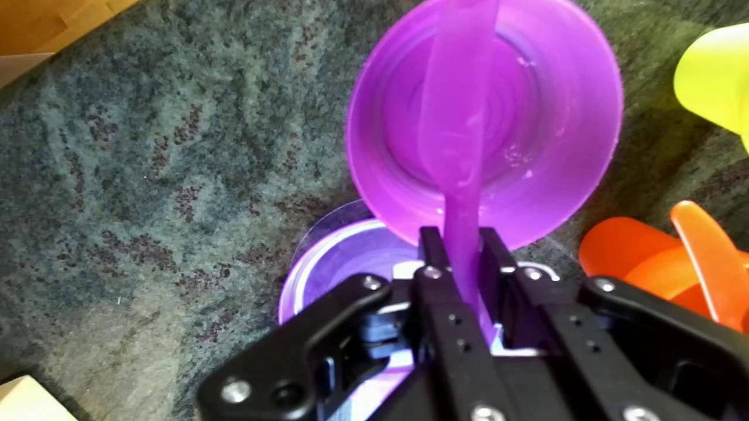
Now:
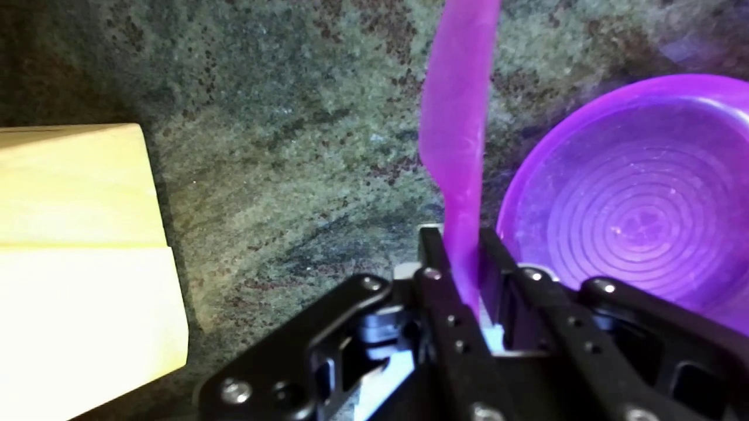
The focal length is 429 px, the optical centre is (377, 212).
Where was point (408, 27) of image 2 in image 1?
[164, 251]
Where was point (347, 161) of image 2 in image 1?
[178, 339]
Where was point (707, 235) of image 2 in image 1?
hidden
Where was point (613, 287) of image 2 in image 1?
on the gripper
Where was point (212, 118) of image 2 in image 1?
[74, 349]
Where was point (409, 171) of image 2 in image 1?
[222, 329]
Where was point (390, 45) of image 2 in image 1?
[160, 265]
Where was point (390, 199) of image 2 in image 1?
[221, 350]
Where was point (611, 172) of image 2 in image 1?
hidden
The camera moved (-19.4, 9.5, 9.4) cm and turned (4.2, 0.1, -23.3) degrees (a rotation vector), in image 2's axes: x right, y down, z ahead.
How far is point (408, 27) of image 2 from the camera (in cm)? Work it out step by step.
Match in image 1: (164, 251)
Lens distortion: small
With the camera's turn undone = (164, 251) rotated by (-4.2, -0.1, 23.3) degrees = (158, 194)
Shift in x = 158 - 408 = -250 px
Pixels from centre = 158 - 377 = -219 px
Depth = (focal length · move right - pixels from centre · move ahead) / shift = (429 · (-19.4) - (-219) · 9.4) / (-250) = (-8322.6 - (-2058.6)) / (-250) = -6264 / (-250) = 25.1 cm
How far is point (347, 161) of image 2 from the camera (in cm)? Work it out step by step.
Match in image 1: (178, 339)
Lens distortion: small
With the camera's turn undone = (178, 339) rotated by (-4.2, -0.1, 23.3) degrees = (133, 281)
Shift in x = 133 - 347 = -214 px
Pixels from centre = 133 - 377 = -244 px
Depth = (focal length · move right - pixels from centre · move ahead) / shift = (429 · (-19.4) - (-244) · 9.4) / (-214) = (-8322.6 - (-2293.6)) / (-214) = -6029 / (-214) = 28.2 cm
